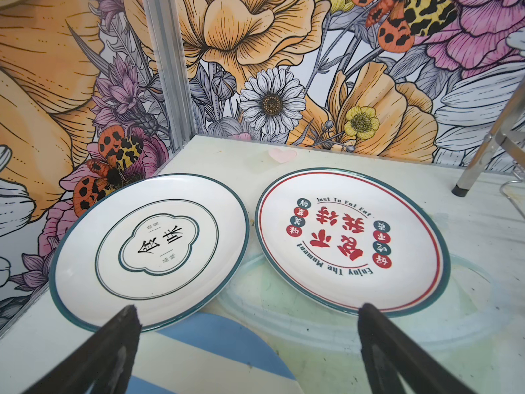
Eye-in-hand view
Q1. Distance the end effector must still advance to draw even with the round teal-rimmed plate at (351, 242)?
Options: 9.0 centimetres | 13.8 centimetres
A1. 13.8 centimetres

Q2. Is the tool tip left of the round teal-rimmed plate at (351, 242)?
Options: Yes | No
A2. Yes

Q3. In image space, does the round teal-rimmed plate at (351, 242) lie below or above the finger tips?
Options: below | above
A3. above

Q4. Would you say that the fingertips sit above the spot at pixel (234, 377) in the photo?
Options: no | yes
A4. yes

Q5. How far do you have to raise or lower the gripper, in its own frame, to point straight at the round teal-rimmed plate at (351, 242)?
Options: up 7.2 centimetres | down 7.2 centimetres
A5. down 7.2 centimetres

